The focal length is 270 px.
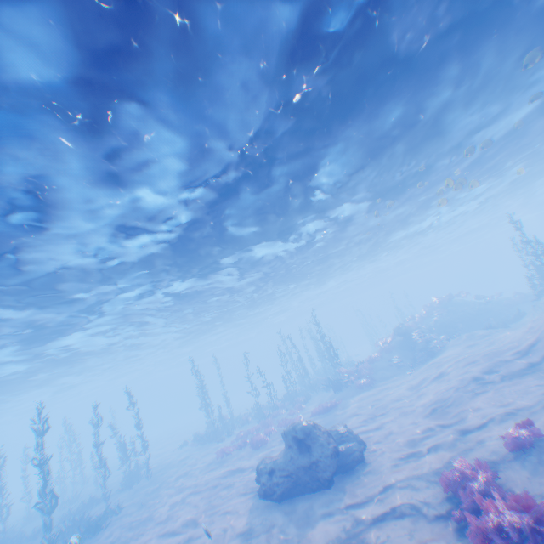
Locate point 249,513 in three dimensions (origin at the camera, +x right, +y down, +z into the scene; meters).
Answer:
(-0.93, 10.02, 11.27)

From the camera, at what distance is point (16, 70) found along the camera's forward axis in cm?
567

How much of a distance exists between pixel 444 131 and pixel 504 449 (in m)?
14.2

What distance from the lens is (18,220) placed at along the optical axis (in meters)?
9.27

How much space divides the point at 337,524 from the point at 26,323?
19.6 m

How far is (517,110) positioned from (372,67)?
39.6ft

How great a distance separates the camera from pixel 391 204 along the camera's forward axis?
65.9 ft

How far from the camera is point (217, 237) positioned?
51.4 ft

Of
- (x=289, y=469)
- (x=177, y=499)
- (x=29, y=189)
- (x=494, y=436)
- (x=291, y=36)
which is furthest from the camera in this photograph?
(x=177, y=499)

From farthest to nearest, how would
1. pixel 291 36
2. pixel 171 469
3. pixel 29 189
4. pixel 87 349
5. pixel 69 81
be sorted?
pixel 87 349, pixel 171 469, pixel 29 189, pixel 291 36, pixel 69 81

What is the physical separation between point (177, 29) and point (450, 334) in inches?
1161

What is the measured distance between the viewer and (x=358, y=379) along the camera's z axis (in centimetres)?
2419

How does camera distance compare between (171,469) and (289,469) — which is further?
(171,469)

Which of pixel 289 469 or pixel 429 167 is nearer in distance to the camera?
pixel 289 469

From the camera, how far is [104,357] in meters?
33.3

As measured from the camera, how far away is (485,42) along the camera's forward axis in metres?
9.69

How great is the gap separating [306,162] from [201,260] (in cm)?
926

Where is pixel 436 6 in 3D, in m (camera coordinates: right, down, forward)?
(4.69, -7.58, 7.76)

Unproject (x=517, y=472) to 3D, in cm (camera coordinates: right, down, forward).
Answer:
(674, 551, 748)

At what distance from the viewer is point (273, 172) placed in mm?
12000

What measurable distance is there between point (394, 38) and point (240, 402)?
170ft

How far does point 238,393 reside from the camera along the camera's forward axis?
70500 millimetres
